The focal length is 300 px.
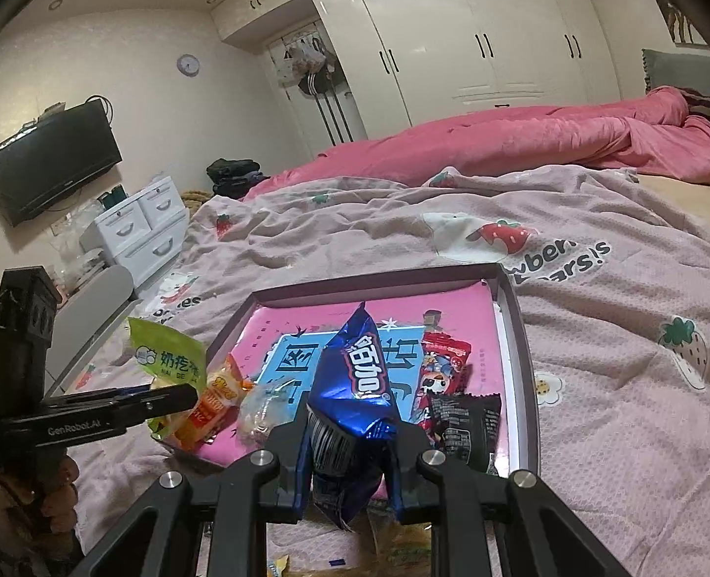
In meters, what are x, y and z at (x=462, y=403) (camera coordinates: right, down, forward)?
(0.064, 0.066, 0.160)

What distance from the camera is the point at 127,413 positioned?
0.13 m

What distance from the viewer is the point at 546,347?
207 mm

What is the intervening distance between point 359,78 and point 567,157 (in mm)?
2185

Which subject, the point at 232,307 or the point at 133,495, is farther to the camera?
the point at 232,307

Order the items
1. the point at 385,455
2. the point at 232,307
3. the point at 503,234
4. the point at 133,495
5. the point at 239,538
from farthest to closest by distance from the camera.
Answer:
1. the point at 232,307
2. the point at 503,234
3. the point at 133,495
4. the point at 385,455
5. the point at 239,538

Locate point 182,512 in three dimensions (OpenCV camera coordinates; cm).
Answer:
(-4.2, 5.3, 4.9)

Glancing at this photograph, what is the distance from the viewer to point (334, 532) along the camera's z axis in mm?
142

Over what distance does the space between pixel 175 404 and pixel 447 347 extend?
197mm

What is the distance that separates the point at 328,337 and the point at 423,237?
19.5 centimetres

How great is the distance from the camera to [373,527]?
4.46 inches

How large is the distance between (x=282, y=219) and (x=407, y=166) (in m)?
0.30

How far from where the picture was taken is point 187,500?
2.14 inches

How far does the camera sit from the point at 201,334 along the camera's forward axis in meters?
0.37

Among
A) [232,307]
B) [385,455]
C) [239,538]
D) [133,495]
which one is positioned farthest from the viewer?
[232,307]

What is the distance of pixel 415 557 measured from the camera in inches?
3.94

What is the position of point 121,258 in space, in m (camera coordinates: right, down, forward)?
(-1.083, -0.172, 1.105)

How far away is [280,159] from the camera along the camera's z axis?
291.0cm

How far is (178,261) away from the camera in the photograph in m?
0.72

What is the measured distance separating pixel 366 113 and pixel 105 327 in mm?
2433

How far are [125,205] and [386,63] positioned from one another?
2.16 meters

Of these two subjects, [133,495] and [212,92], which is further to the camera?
[212,92]

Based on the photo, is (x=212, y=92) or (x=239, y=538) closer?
(x=239, y=538)
